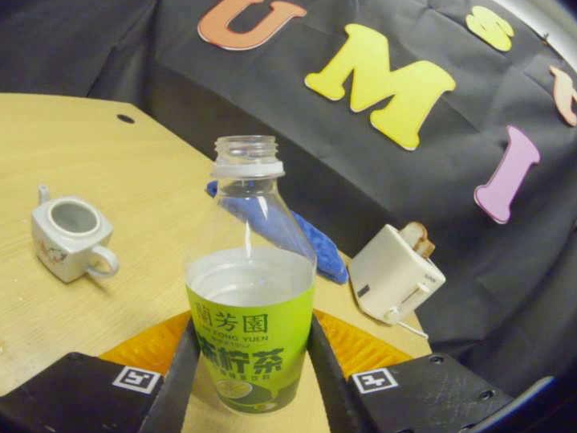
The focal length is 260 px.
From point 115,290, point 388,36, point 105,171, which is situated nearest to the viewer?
point 115,290

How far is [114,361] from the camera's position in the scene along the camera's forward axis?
0.225 ft

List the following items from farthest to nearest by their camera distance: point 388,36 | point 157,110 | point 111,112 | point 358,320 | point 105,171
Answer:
1. point 157,110
2. point 111,112
3. point 388,36
4. point 358,320
5. point 105,171

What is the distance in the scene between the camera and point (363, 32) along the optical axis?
56.6 centimetres

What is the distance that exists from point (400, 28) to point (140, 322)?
3.220ft

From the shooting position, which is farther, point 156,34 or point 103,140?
point 156,34

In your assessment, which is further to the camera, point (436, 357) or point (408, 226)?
point (408, 226)

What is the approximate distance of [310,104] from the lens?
0.644 m

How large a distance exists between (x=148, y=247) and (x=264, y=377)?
25.2 centimetres

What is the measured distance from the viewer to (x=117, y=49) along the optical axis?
0.714 m

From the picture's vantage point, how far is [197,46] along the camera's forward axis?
67.9 centimetres

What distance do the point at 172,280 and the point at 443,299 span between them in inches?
29.04

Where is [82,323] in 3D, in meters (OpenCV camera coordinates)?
(-0.168, 0.109, 0.148)

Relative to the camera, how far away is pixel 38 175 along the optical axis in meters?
0.239

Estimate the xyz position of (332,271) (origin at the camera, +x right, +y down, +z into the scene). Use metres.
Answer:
(0.092, 0.129, 0.516)

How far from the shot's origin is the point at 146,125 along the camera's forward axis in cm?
69.0

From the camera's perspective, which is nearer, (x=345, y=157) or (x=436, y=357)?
(x=436, y=357)

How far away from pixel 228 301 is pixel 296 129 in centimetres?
64.3

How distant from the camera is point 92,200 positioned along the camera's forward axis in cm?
28.9

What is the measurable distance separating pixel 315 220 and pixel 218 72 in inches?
23.70

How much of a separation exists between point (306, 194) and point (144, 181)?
0.409m

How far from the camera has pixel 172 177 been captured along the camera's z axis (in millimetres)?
505

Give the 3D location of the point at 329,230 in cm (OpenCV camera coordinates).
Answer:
(11.1, 4.3, 69.3)
